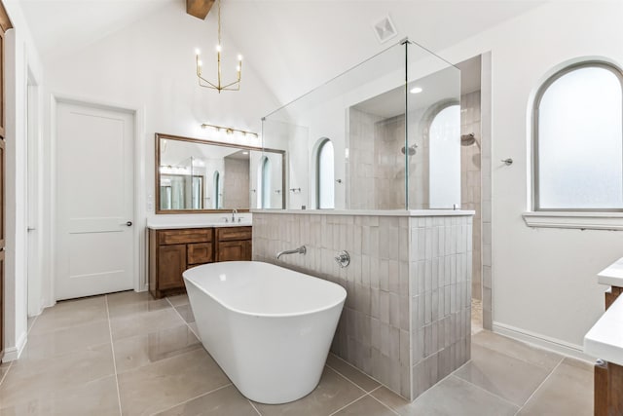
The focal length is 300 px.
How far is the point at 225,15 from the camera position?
12.8 ft

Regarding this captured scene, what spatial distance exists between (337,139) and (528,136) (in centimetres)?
168

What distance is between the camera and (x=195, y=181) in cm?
391

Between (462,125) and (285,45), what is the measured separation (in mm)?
2335

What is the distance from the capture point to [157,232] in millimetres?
3213

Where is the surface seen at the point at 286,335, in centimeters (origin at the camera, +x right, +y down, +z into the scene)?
(-12, 60, 142)

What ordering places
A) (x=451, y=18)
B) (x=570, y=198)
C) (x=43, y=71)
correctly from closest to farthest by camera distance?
1. (x=570, y=198)
2. (x=451, y=18)
3. (x=43, y=71)

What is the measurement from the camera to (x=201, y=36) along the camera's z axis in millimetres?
3949

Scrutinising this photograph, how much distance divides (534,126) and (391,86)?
1068 mm

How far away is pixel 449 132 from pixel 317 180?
1.28m

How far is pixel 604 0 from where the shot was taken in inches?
71.0

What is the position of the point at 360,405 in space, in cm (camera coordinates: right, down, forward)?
(25, 99, 150)

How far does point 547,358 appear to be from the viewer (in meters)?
1.95

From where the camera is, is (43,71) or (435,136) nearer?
(435,136)

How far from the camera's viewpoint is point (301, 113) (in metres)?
3.09

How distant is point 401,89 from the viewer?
2.18m

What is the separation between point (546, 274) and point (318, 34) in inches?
121

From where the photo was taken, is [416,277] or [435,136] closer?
[416,277]

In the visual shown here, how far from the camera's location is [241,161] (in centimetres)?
427

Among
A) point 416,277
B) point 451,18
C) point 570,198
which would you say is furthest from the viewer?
point 451,18

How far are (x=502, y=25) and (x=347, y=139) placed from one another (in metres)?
1.54

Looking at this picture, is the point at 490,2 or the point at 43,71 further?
the point at 43,71

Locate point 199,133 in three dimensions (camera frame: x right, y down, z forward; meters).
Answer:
(-1.48, -0.97, 3.94)
